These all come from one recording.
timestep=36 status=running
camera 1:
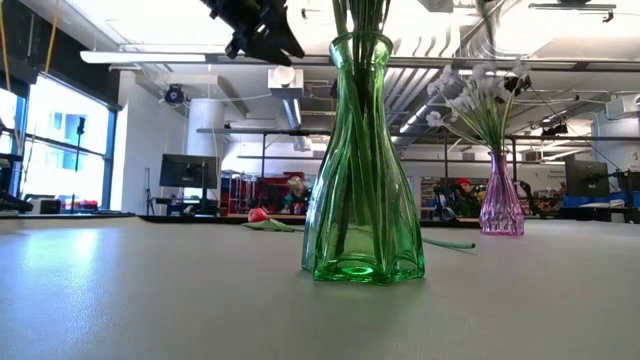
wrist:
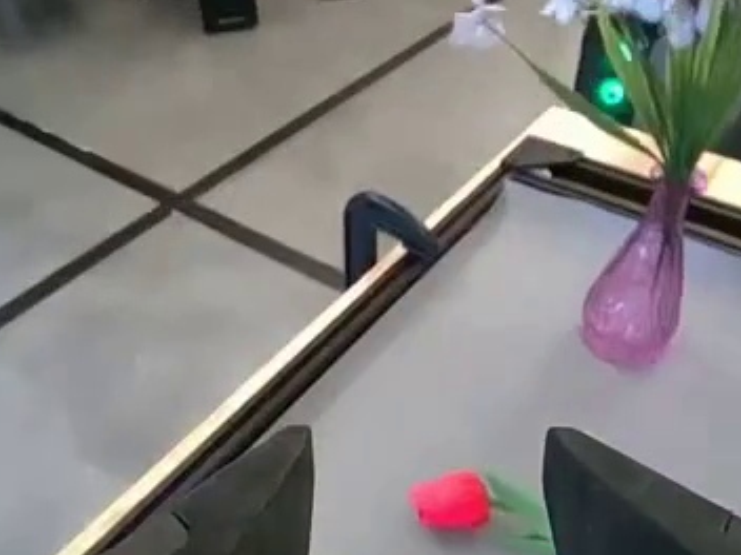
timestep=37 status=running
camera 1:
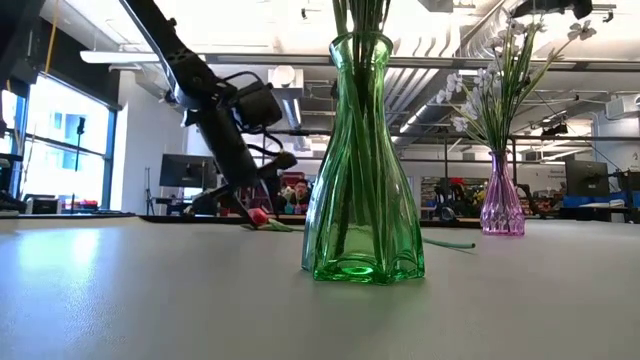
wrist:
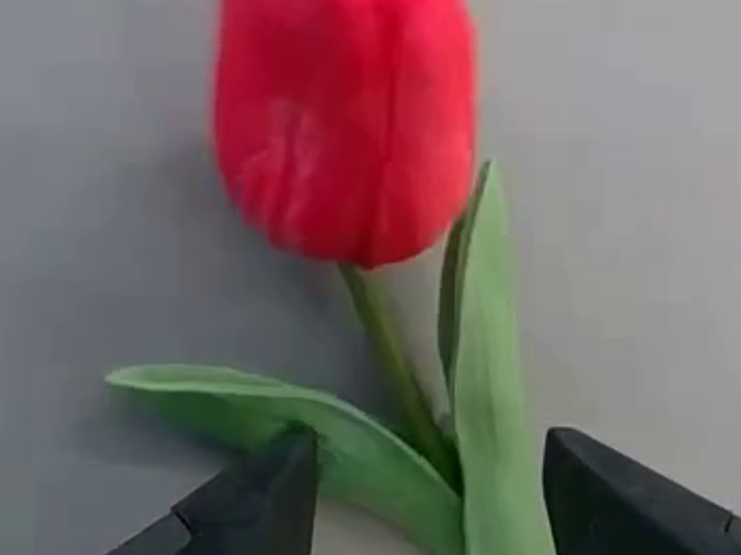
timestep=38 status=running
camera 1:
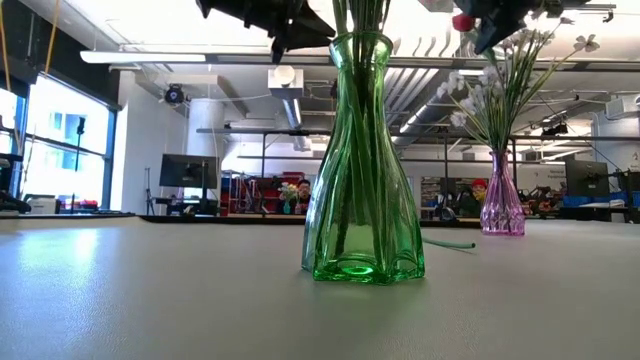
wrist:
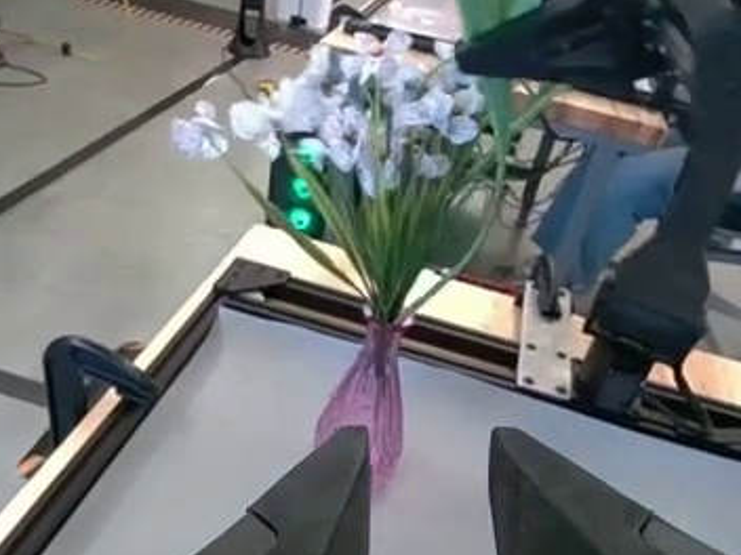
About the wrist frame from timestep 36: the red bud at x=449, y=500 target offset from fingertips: 3.2 cm right, then 16.6 cm down, then 24.6 cm forward
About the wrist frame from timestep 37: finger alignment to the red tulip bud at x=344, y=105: 1.4 cm left, then 5.4 cm up
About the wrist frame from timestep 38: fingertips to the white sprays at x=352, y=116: 2.3 cm left, then 4.6 cm up, then 28.9 cm forward
